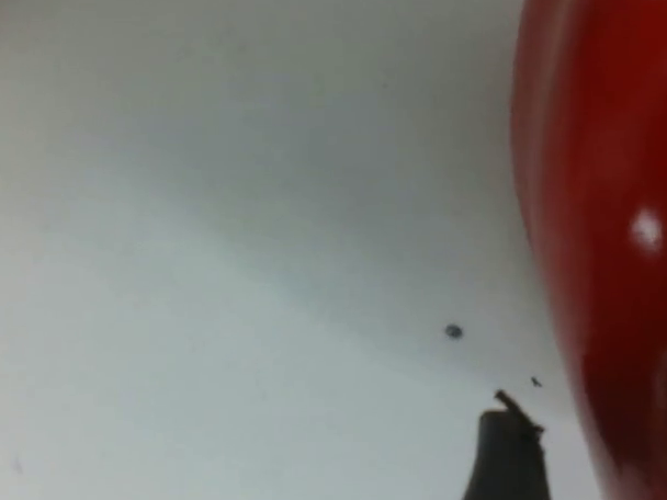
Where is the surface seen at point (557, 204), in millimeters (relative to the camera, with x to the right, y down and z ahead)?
(22, -5, 97)

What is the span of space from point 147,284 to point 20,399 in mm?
28

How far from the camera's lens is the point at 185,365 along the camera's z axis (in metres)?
0.166

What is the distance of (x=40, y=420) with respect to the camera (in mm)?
167

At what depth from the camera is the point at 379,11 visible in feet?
0.532

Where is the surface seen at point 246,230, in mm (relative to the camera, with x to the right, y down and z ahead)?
(-14, -3, 165)

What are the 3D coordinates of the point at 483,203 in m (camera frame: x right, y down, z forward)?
(0.025, -0.008, 0.164)

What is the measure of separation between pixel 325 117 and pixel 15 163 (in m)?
0.050

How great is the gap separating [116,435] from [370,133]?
0.213 ft

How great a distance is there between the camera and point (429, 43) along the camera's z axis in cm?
16.3

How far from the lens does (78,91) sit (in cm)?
16.4

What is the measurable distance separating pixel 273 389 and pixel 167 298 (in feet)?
0.076

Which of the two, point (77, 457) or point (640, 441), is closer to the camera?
point (640, 441)

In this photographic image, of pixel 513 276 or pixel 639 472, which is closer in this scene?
pixel 639 472

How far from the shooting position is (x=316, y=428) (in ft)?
0.547

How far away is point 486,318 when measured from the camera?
165 millimetres

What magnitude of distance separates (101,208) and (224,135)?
2.3cm

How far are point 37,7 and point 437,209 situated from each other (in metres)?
0.072

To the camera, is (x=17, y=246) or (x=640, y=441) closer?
(x=640, y=441)

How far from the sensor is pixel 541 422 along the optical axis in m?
0.166

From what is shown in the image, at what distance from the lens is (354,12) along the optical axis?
0.162 metres
